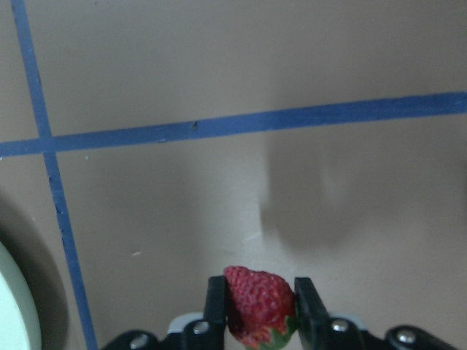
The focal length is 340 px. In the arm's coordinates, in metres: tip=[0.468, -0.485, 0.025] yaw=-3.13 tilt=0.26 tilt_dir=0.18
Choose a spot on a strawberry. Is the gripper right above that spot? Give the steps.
Strawberry: pixel (257, 307)
Spot straight below the gripper: (260, 298)
Error right in the image ~ 0.003 m
Error up in the image ~ 0.009 m (measured in the arm's xy plane; from this camera angle, the point appears below the landing spot)
Image right, in the arm's axes = (cos(yaw), sin(yaw)) = (cos(-3.13), sin(-3.13)) = (-1.000, -0.012)
Image up, in the arm's axes = (-sin(yaw), cos(yaw)) = (0.012, -1.000)
Move = error right * image right + error up * image up = 0.003 * (-1.000, -0.012) + 0.009 * (0.012, -1.000) = (-0.003, -0.009) m
New position = tip + move = (0.468, -0.485) + (-0.003, -0.009) = (0.465, -0.494) m
Distance to move = sqrt((-0.003)**2 + (-0.009)**2) = 0.009 m
Lined up (within 0.02 m)? 0.009 < 0.02, so yes
